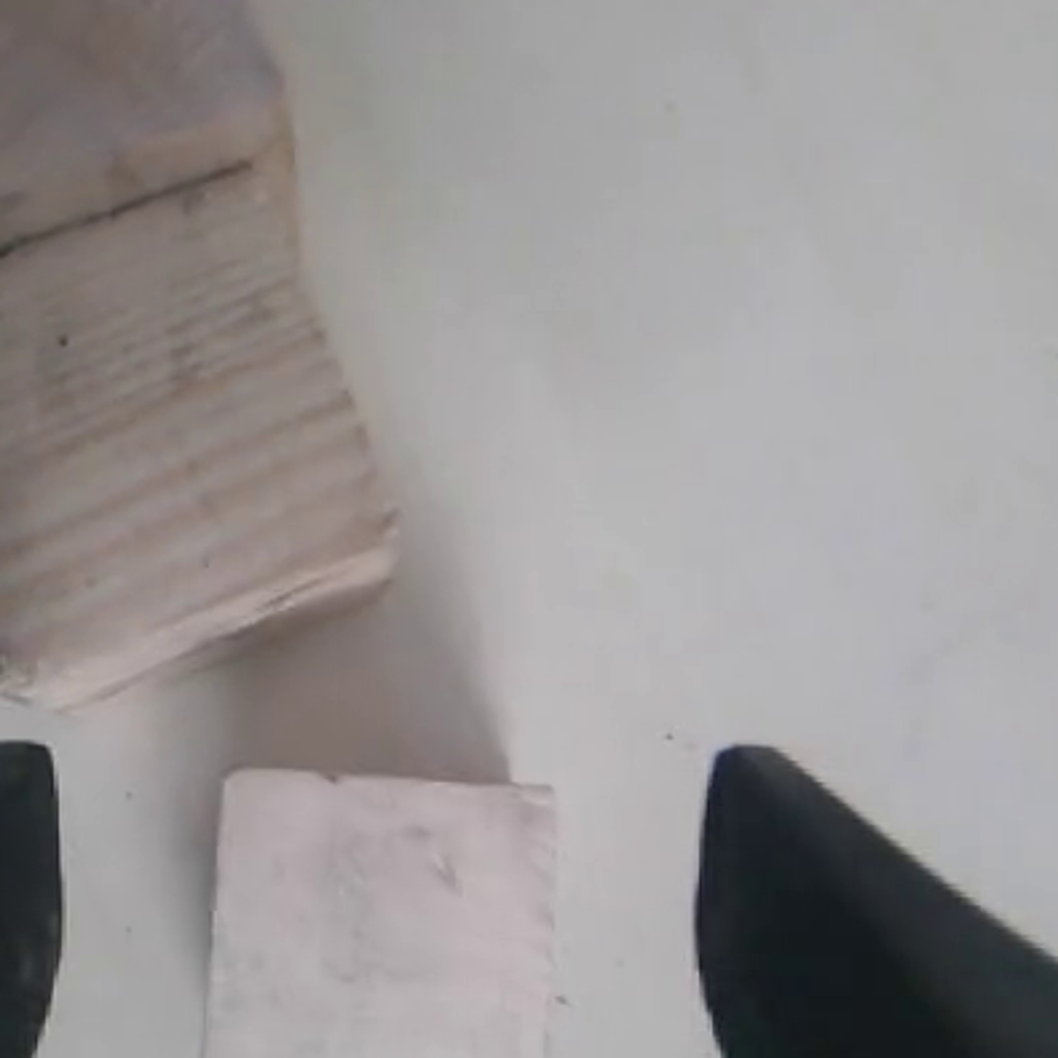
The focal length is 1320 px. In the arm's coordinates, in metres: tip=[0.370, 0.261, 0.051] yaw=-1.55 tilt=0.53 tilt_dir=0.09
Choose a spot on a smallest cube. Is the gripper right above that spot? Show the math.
Smallest cube: at (381, 981)
Where the gripper would land: (376, 800)
Gap right in the image ≈ 0.001 m
Gap up in the image ≈ -0.019 m
Image right, in the arm's axes = (cos(yaw), sin(yaw)) = (cos(-1.55), sin(-1.55)) = (0.021, -1.000)
Image up, in the arm's axes = (-sin(yaw), cos(yaw)) = (1.000, 0.021)
Move = gap right × image right + gap up × image up = 0.001 × (0.021, -1.000) + (-0.019) × (1.000, 0.021) = (-0.019, -0.001) m
Target = tip + move = (0.370, 0.261) + (-0.019, -0.001) = (0.351, 0.260) m
Length of the move = √((-0.019)² + (-0.001)²) = 0.019 m
Lined up (within 0.02 m)? 0.019 < 0.02, so yes
